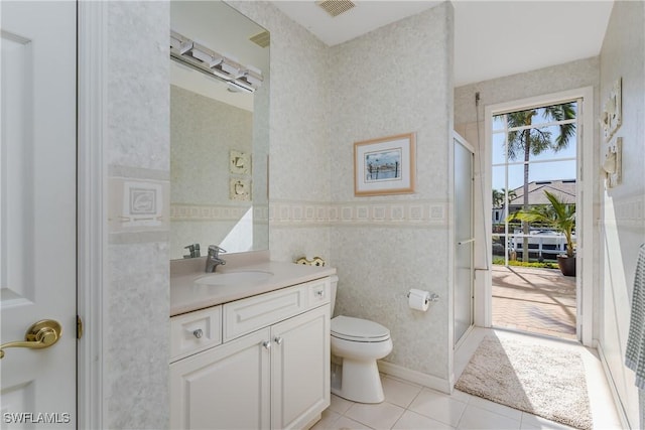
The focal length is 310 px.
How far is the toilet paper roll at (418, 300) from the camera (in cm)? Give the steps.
Edge pixels: (407, 297), (430, 297)
Physical size ≈ 16.1 cm
Size in pixels = 430 - 407 = 23 px
Distance from the camera = focal length × physical size / size in pixels = 310 × 16.1 / 23 = 217.0 cm
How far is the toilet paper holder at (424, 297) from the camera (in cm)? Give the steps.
Edge pixels: (407, 297), (439, 297)
Physical size ≈ 21.9 cm
Size in pixels = 439 - 407 = 32 px
Distance from the camera = focal length × physical size / size in pixels = 310 × 21.9 / 32 = 212.2 cm
